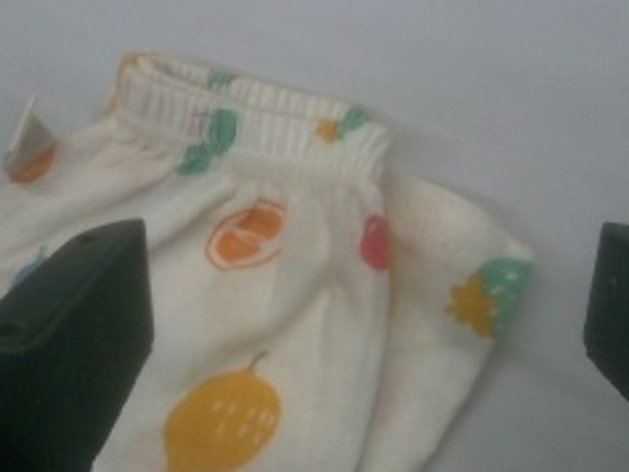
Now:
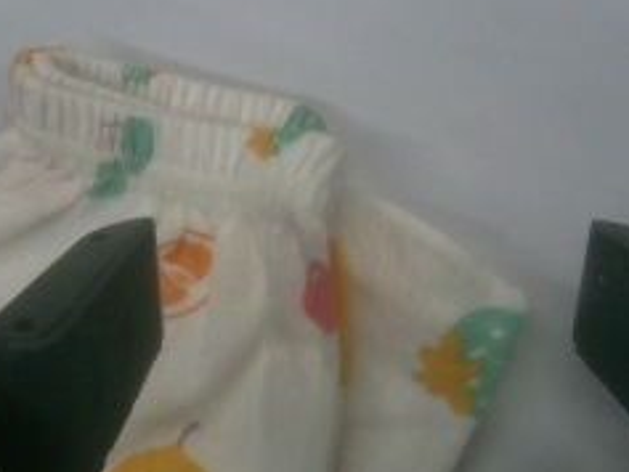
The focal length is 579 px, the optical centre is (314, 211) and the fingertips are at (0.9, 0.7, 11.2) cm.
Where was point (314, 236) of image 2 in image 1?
[372, 198]
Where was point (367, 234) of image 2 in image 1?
[411, 201]
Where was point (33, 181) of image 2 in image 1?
[129, 159]
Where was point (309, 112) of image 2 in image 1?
[361, 111]
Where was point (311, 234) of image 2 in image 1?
[370, 197]
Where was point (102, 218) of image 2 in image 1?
[185, 192]
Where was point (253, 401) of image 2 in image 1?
[314, 333]
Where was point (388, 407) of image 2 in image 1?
[424, 334]
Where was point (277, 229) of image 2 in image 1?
[341, 194]
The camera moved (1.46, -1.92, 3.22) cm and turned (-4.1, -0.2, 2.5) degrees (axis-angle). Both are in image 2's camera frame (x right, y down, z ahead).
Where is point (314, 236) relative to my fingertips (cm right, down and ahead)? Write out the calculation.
Match in image 1: (372, 198)
Lens distortion: small
With the camera's turn undone = (372, 198) rotated by (4.1, 0.2, -2.5) degrees = (373, 154)
Disparity in y = 154 − 236 = -82 px
Pixels from centre = 154 − 211 = -57 px
Depth = (focal length × move down − pixels from centre × move ahead) ÷ disparity = (579 × (-1.92) − (-57) × 3.22) ÷ (-82) = (-1111.68 − (-183.54)) ÷ (-82) = -928.14 ÷ (-82) = 11.3 cm
Right of the camera = (x − centre x) × depth ÷ focal length = (314 − 314) × 11.3 ÷ 579 = 0.0 cm
Down from the camera = (y − centre y) × depth ÷ focal length = (236 − 211) × 11.3 ÷ 579 = 0.5 cm
From the fingertips = (right, down, depth) − fingertips = (0.0, 0.5, 11.3) − (0.9, 0.7, 11.2) = (-0.9, -0.2, 0.1) cm
Between the fingers? yes
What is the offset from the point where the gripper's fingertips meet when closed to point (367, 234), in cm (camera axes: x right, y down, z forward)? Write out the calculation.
Match in image 1: (411, 201)
Lens distortion: small
With the camera's turn undone = (411, 201) rotated by (4.1, 0.2, -2.5) degrees = (412, 155)
Disparity in y = 155 − 234 = -79 px
Pixels from centre = 155 − 211 = -56 px
Depth = (focal length × move down − pixels from centre × move ahead) ÷ disparity = (579 × (-1.92) − (-56) × 3.22) ÷ (-79) = (-1111.68 − (-180.32)) ÷ (-79) = -931.36 ÷ (-79) = 11.8 cm
Right of the camera = (x − centre x) × depth ÷ focal length = (367 − 314) × 11.8 ÷ 579 = 1.1 cm
Down from the camera = (y − centre y) × depth ÷ focal length = (234 − 211) × 11.8 ÷ 579 = 0.5 cm
From the fingertips = (right, down, depth) − fingertips = (1.1, 0.5, 11.8) − (0.9, 0.7, 11.2) = (0.2, -0.2, 0.6) cm
Between the fingers? maybe
